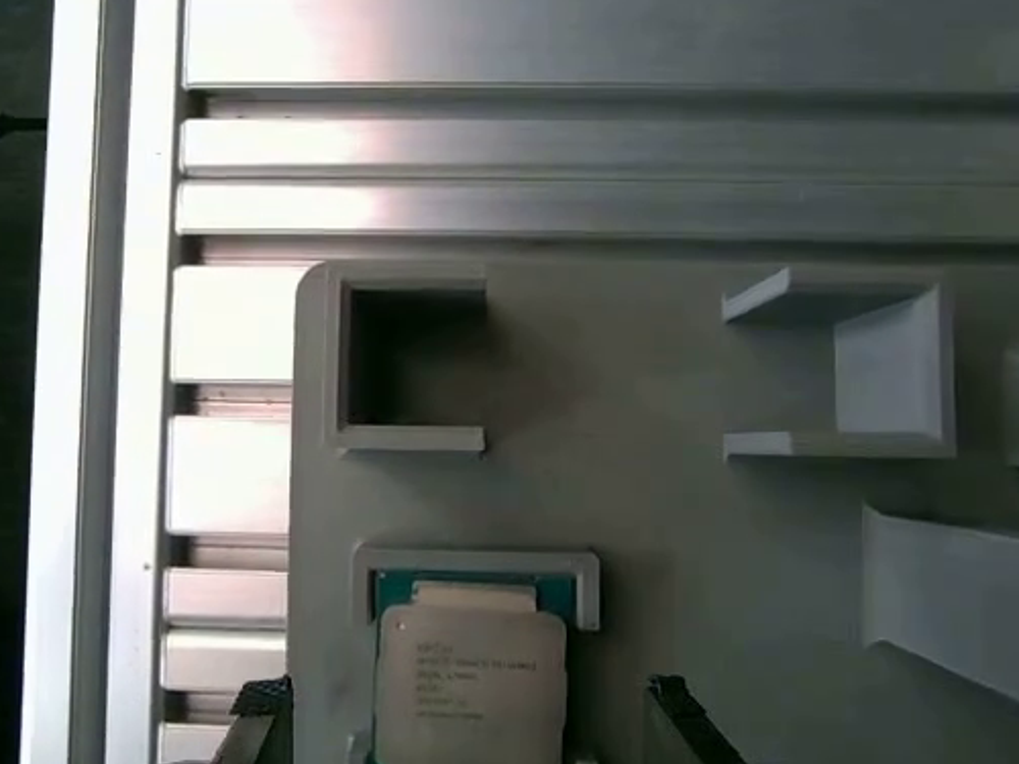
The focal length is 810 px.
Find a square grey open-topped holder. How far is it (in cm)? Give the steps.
Location: (885, 318)
Endpoints: (838, 269), (838, 457)
Span in the image = 457 - 269 = 188 px
Physical span ≈ 3.8 cm
Depth = focal length · physical span / span in the image = 810 · 3.8 / 188 = 16.4 cm
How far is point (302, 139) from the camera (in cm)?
21.7
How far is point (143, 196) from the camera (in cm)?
21.8
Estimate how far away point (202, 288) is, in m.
0.215
